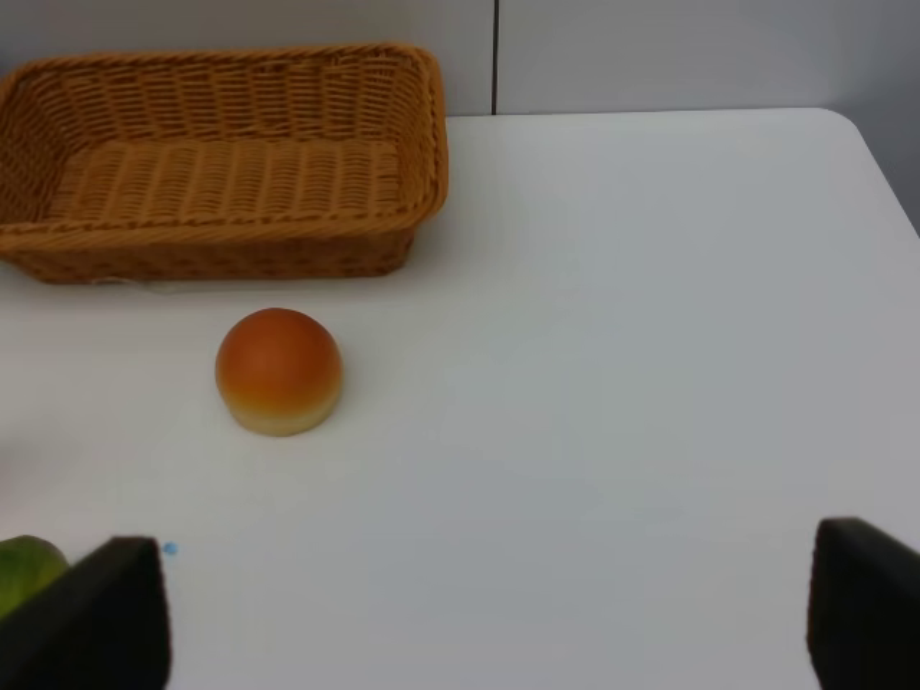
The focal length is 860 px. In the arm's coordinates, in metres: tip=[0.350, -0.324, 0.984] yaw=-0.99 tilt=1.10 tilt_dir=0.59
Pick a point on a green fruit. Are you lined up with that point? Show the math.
Green fruit: pixel (26, 568)
Spot straight below the gripper: below the picture
Error right in the picture ≈ -0.189 m
Error up in the picture ≈ 0.112 m
Picture right, in the arm's axes = (cos(yaw), sin(yaw)) = (cos(-0.99), sin(-0.99)) = (0.549, -0.836)
Picture up, in the arm's axes = (-sin(yaw), cos(yaw)) = (0.836, 0.549)
Move = error right * picture right + error up * picture up = -0.189 * (0.549, -0.836) + 0.112 * (0.836, 0.549) = (-0.010, 0.219) m
New position = tip + move = (0.350, -0.324) + (-0.010, 0.219) = (0.340, -0.105) m
Length of the move = sqrt((-0.010)^2 + 0.219^2) = 0.219 m
Lined up (within 0.02 m)? 0.219 >= 0.02, so no
